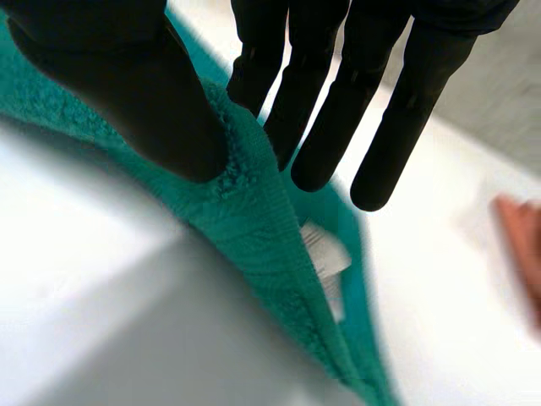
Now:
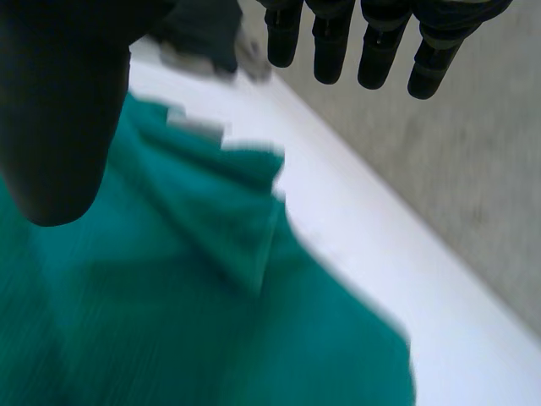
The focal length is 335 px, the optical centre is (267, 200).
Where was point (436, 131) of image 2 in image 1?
out of view
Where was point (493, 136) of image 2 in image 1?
out of view
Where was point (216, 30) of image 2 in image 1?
out of view
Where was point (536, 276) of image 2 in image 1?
[462, 85]
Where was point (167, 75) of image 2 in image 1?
out of view
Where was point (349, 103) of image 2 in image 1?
out of view
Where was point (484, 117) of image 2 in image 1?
out of view
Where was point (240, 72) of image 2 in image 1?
out of view
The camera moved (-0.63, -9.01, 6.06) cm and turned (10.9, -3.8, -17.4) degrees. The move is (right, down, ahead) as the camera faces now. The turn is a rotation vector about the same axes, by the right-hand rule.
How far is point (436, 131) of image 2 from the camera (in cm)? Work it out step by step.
In image 1: out of view, so can't triangulate
Estimated depth ≈ 58.1 cm
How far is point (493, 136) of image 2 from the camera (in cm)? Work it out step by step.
In image 1: out of view, so can't triangulate
Estimated depth ≈ 52.9 cm
